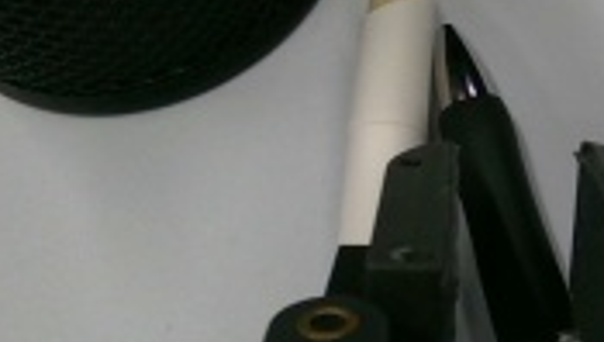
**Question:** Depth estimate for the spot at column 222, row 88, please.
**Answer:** ~13.9 centimeters

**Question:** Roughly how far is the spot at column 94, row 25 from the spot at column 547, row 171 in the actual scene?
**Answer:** ~7.7 centimeters

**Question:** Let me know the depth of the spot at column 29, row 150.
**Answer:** ~14.4 centimeters

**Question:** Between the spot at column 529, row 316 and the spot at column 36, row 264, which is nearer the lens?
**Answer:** the spot at column 529, row 316

